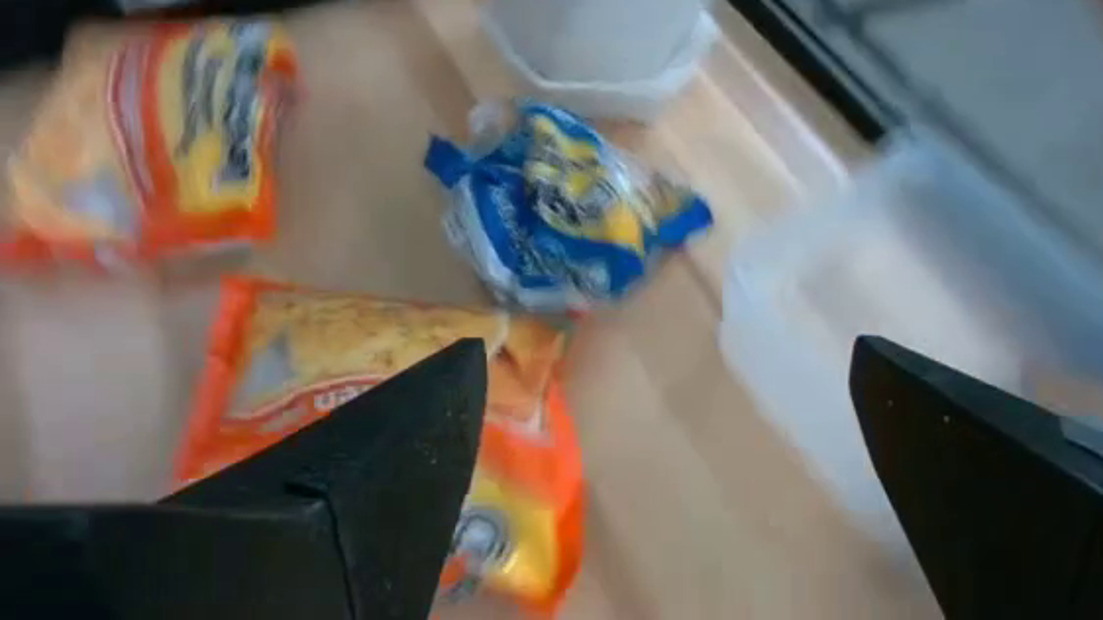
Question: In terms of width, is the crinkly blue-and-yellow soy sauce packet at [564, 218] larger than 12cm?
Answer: no

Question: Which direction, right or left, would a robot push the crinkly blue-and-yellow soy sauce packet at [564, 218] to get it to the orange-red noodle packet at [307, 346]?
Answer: left

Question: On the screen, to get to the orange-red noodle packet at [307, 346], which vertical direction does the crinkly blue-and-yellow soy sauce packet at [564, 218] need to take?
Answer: down

